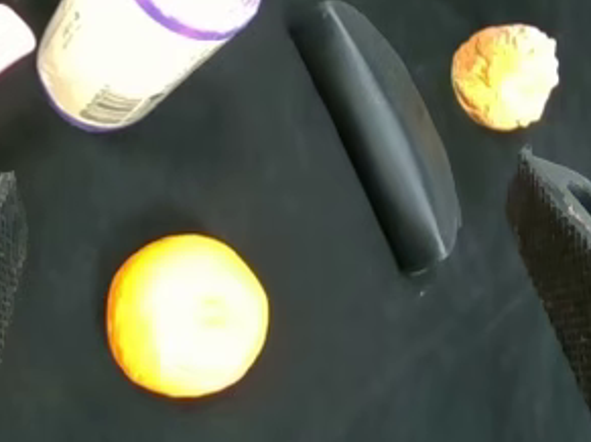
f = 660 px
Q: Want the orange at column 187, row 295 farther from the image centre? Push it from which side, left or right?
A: Right.
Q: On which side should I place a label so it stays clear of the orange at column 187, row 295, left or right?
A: Right.
